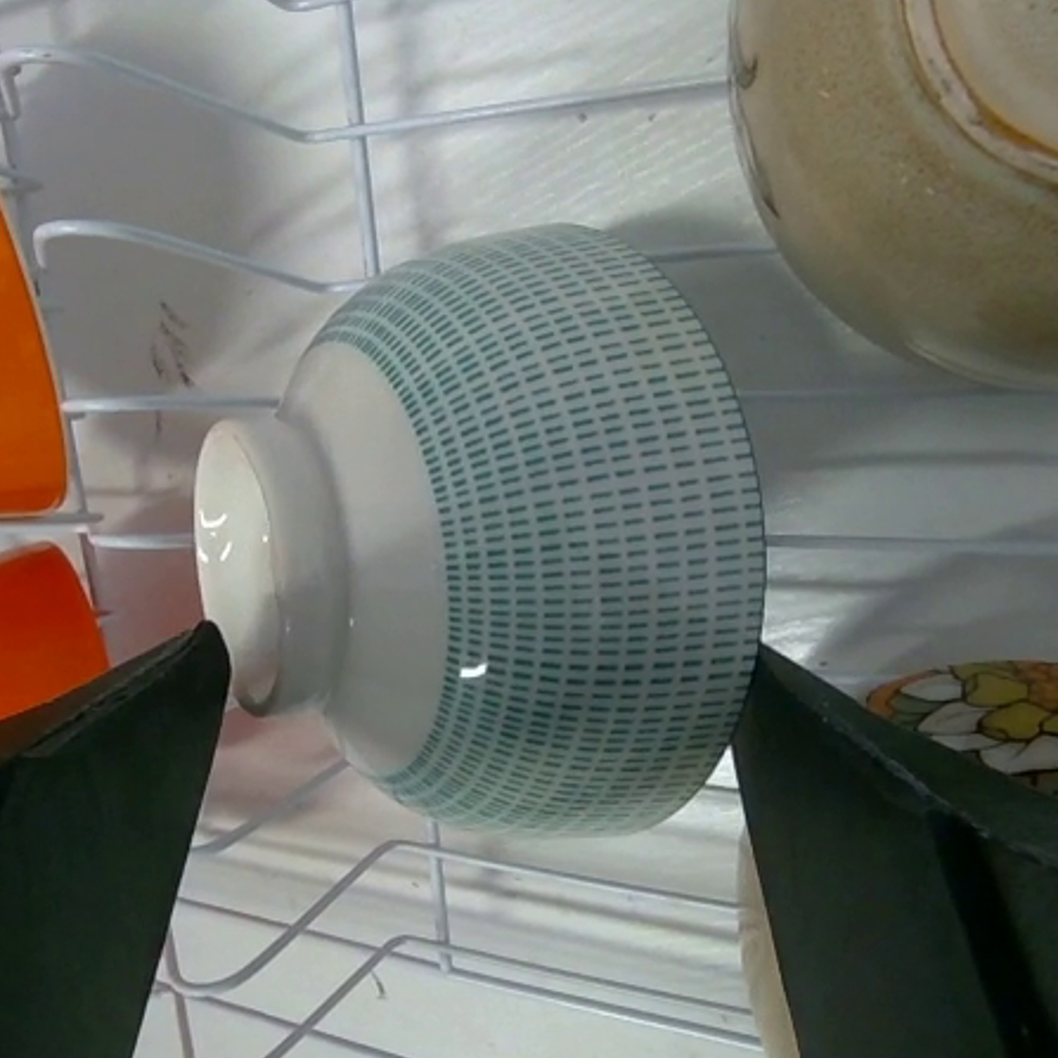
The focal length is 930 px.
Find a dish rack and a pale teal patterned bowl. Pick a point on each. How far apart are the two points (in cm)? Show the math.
Dish rack: at (360, 955), depth: about 31.3 cm
Pale teal patterned bowl: at (498, 484), depth: about 11.6 cm
Difference in the image plane: about 15.5 cm
Depth difference = 31.3 - 11.6 = 19.7 cm
Total distance = sqrt(difference in the image plane^2 + depth difference^2) = sqrt(15.5^2 + 19.7^2) = 25.1 cm
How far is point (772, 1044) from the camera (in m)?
0.168
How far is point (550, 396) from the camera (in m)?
0.118
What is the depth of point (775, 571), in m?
0.219
